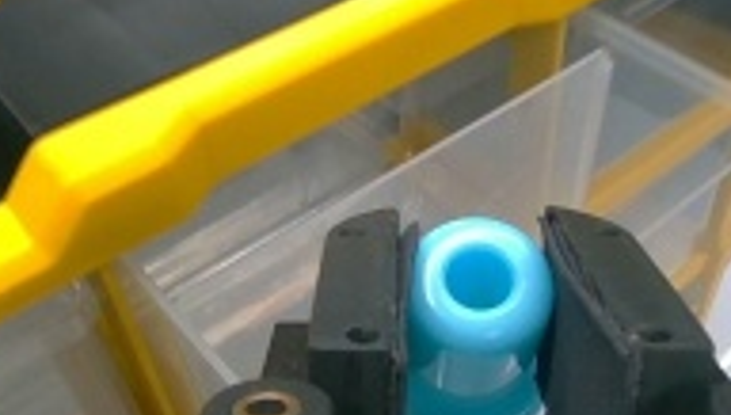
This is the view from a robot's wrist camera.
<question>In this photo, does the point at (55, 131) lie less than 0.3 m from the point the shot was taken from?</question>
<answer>Yes.</answer>
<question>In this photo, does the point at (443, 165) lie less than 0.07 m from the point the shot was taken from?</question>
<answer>No.</answer>
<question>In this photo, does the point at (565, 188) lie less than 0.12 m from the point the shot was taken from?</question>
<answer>No.</answer>
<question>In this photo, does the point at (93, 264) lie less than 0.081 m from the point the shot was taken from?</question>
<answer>No.</answer>
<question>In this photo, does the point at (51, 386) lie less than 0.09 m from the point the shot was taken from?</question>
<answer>No.</answer>
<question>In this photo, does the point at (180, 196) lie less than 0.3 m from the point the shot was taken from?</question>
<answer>Yes.</answer>
